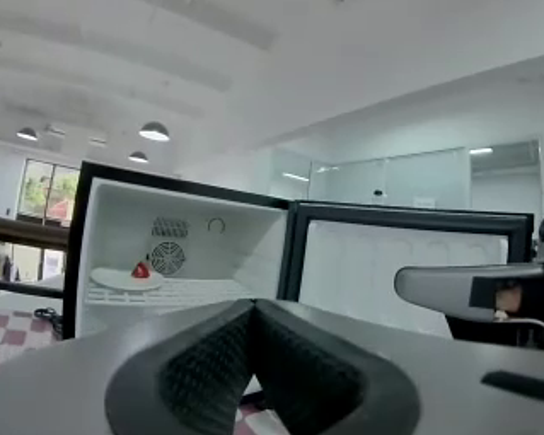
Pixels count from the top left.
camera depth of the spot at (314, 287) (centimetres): 48.2
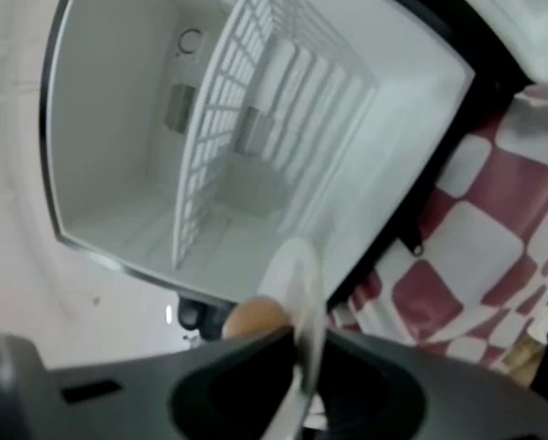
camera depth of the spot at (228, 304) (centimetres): 26.0
